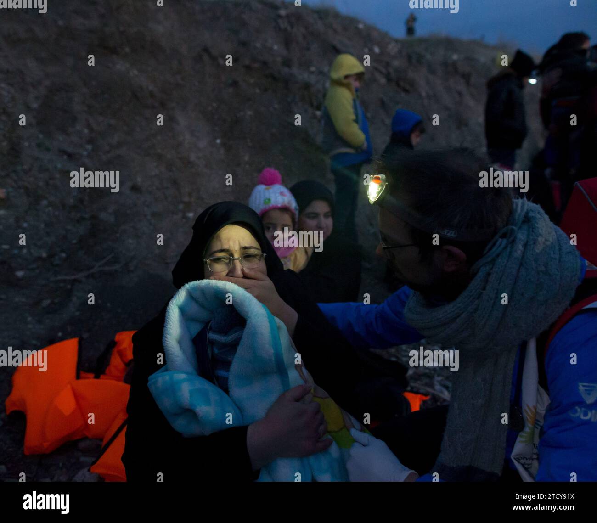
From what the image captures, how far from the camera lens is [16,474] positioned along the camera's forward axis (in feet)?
10.3

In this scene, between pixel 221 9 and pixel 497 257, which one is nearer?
pixel 497 257

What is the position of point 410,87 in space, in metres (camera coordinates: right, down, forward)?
(2.87, -4.46, 12.05)

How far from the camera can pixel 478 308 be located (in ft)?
5.32

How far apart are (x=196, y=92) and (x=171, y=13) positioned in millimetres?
1723

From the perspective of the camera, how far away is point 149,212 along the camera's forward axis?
6586 millimetres

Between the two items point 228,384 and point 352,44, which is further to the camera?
point 352,44

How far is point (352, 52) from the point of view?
37.5ft

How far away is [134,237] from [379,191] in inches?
197

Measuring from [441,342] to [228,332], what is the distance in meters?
0.84

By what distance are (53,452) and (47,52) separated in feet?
19.8

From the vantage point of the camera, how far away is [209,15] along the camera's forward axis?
9344mm

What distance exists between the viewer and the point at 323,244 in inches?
174

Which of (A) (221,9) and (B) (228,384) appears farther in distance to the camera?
(A) (221,9)

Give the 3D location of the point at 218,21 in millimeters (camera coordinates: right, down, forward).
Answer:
(-1601, -4789, 9422)

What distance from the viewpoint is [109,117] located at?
7.00m

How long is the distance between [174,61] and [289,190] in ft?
17.0

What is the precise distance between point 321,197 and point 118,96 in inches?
176

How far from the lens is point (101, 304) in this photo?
17.0 ft

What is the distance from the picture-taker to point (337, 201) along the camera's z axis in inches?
250

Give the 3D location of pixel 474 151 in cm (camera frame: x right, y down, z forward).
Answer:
(69, -43, 184)

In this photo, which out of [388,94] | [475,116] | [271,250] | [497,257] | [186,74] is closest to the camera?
[497,257]

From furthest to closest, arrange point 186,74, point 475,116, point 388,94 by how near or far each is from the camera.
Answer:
point 475,116, point 388,94, point 186,74
